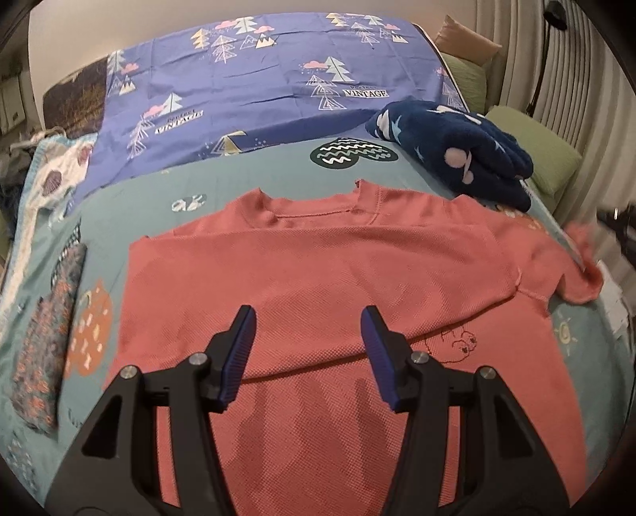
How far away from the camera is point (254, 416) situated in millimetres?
118

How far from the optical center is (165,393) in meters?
0.062

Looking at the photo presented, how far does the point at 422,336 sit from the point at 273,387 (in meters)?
0.105

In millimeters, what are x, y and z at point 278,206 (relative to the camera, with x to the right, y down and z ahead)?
(-30, -45, 246)

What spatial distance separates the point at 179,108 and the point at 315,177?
633 millimetres

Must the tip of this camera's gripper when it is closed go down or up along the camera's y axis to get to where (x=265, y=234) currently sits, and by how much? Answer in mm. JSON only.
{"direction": "up", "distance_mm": 49}

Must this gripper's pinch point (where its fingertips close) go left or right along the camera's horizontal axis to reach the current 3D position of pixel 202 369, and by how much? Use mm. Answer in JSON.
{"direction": "left", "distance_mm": 35}

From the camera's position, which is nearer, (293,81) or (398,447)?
(398,447)

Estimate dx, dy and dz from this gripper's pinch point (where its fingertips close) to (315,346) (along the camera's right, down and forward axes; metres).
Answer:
(0.005, 0.024, 0.012)

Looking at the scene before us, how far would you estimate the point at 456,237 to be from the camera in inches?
8.08

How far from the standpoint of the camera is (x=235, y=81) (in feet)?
2.069

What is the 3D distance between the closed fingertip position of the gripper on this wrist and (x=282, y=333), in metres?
0.029

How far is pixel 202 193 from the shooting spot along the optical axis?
281mm

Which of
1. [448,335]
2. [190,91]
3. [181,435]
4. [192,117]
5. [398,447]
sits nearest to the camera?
[181,435]

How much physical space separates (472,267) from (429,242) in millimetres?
49

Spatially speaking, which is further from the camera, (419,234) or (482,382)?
(419,234)

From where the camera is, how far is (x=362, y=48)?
70.3 cm

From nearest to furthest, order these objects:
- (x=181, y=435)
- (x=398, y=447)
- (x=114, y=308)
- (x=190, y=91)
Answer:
(x=181, y=435) → (x=398, y=447) → (x=114, y=308) → (x=190, y=91)

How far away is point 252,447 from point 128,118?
0.984 m

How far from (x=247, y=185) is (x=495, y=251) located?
29.2 cm

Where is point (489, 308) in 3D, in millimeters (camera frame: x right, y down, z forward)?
(152, 48, 159)

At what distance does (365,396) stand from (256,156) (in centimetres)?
33.9

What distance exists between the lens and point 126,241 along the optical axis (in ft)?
0.799

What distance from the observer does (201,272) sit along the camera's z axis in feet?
0.589

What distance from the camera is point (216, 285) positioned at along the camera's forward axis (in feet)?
0.567

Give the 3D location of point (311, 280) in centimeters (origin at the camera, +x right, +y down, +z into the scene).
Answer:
(0.3, 2.2, 18.2)
